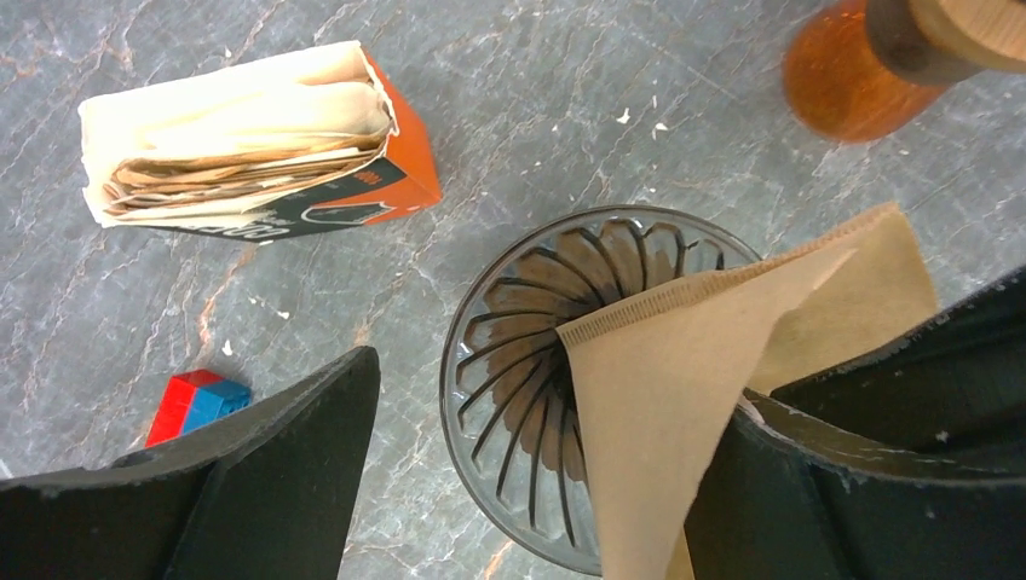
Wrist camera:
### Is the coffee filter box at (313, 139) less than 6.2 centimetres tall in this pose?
nope

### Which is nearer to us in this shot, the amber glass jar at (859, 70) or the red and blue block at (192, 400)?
the amber glass jar

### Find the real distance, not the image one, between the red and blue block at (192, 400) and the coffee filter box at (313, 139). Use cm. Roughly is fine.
20 centimetres

